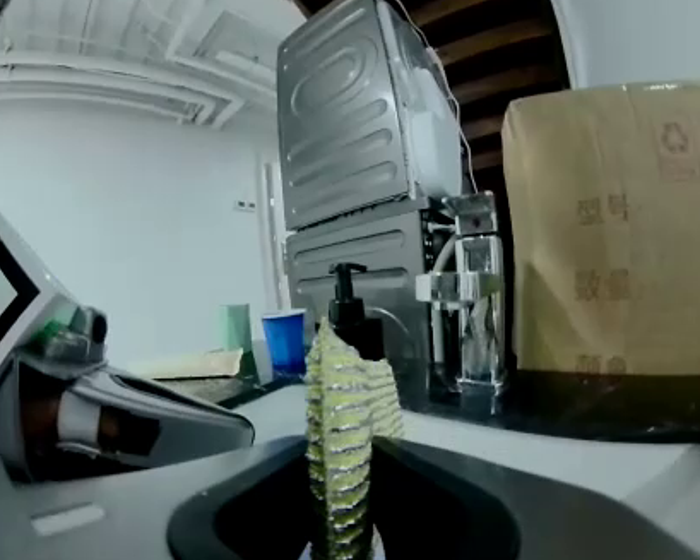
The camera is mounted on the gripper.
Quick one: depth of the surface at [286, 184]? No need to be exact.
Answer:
About 86 cm
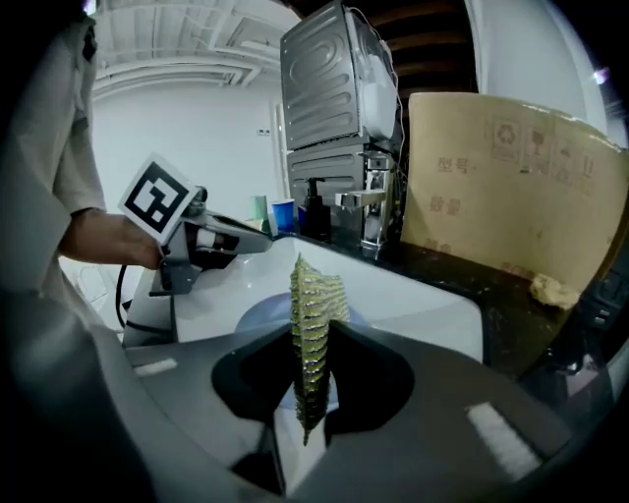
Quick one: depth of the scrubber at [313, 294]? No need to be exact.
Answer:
About 9 cm
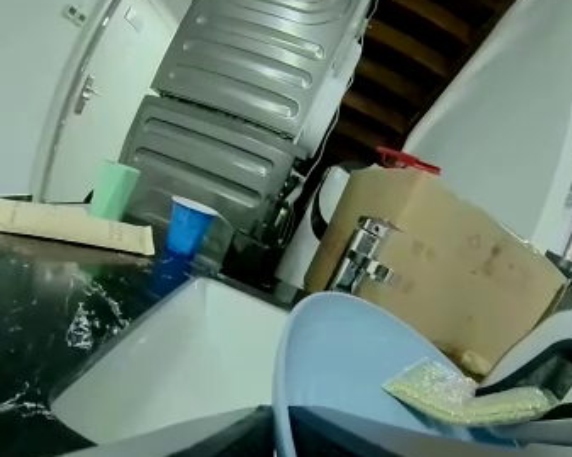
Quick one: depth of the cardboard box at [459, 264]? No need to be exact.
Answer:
About 46 cm
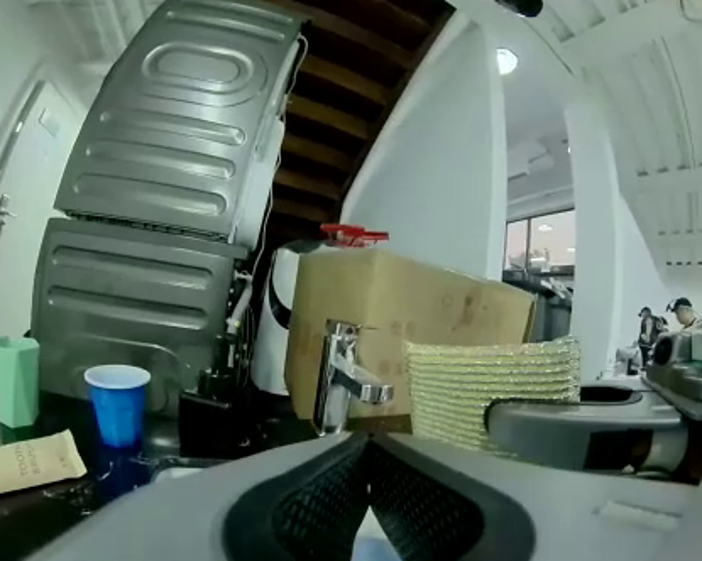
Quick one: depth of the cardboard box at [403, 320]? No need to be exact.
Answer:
About 44 cm
